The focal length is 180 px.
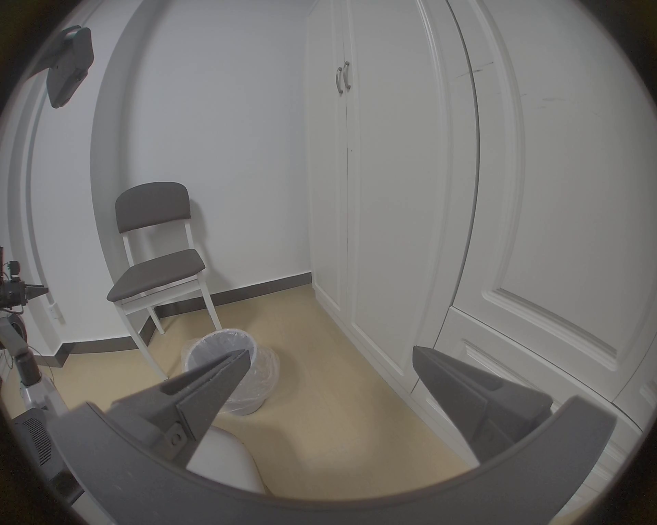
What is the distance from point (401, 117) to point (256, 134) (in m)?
0.88

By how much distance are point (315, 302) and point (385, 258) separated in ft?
2.44

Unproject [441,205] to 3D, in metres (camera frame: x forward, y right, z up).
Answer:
(0.293, 0.213, 0.111)

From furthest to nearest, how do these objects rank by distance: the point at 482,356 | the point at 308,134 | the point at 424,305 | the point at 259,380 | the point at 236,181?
the point at 236,181, the point at 308,134, the point at 259,380, the point at 424,305, the point at 482,356

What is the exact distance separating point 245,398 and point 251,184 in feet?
3.32

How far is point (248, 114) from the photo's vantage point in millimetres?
763

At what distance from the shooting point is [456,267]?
0.29 m

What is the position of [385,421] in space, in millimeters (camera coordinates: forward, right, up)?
(450, 186, -522)

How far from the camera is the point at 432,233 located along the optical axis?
326mm

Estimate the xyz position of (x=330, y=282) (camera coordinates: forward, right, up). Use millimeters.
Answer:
(849, 6, -89)

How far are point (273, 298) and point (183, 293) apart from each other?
64.9 cm

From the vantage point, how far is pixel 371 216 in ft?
1.60

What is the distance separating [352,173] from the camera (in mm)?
516

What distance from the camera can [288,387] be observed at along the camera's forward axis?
1.905ft

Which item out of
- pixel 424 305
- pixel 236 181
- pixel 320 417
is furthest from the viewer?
pixel 236 181

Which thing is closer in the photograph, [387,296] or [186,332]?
[387,296]

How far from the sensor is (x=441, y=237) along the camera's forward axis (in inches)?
12.09

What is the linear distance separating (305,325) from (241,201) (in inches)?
31.07

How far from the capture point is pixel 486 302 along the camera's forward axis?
24.3 centimetres

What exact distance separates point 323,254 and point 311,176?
0.38 meters

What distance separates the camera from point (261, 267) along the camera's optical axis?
112.8 cm

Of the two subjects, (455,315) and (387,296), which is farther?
(387,296)

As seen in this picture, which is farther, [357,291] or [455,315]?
[357,291]
